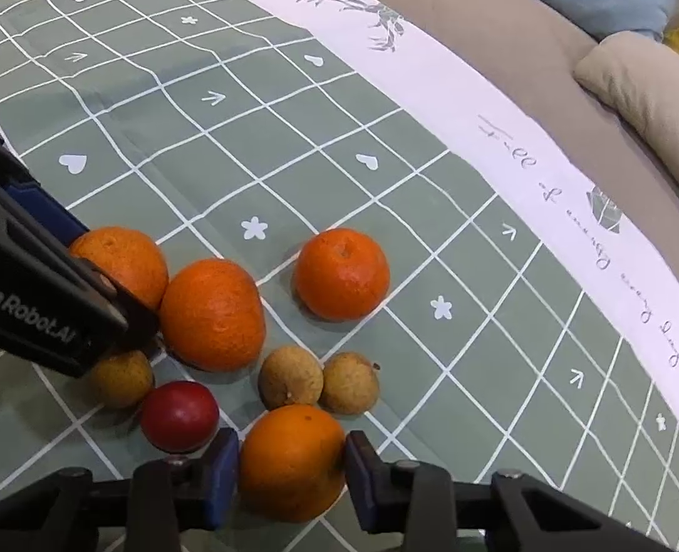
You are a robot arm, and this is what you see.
Given point (257, 487) and the plum, return the one farther from the camera. Reply in plain English.

My answer is the plum.

Tell me how far into the scene point (56, 455) sits, measured from the camera. Answer in mm. Reply in plain English.

Point (56, 455) sits about 147 millimeters away.

